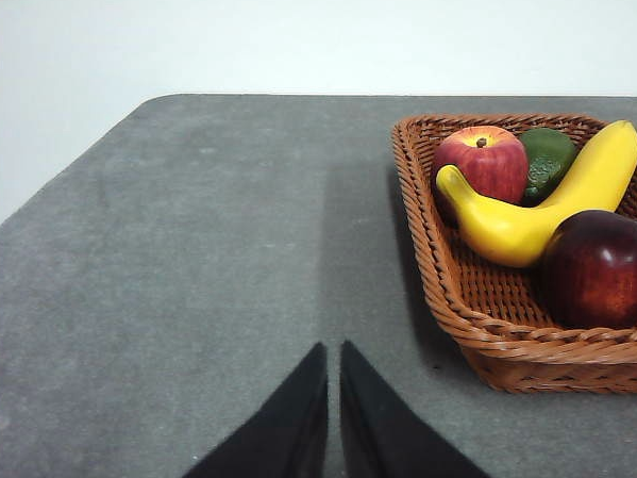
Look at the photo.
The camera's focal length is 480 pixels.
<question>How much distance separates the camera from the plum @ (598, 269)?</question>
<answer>255 millimeters</answer>
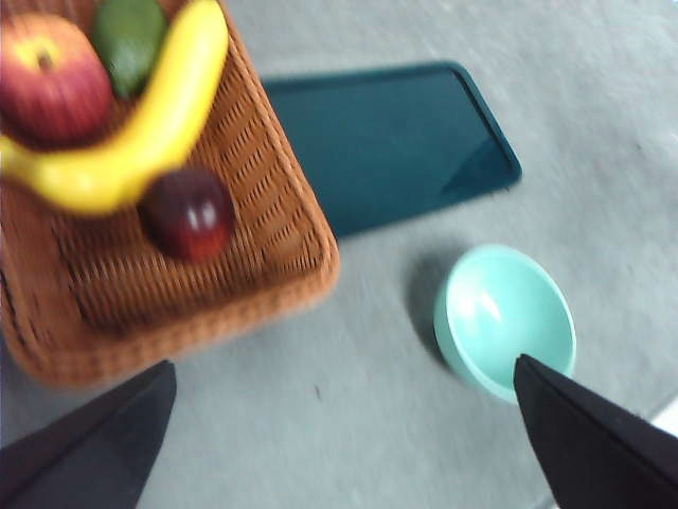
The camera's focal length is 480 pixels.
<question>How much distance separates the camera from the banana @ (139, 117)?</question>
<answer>334 millimeters</answer>
